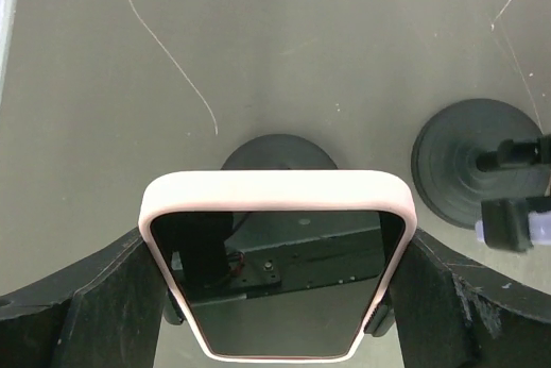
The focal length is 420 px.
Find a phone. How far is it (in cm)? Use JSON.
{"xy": [276, 260], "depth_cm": 12.3}
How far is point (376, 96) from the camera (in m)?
0.376
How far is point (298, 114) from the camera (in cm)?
38.4
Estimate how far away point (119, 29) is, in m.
0.414
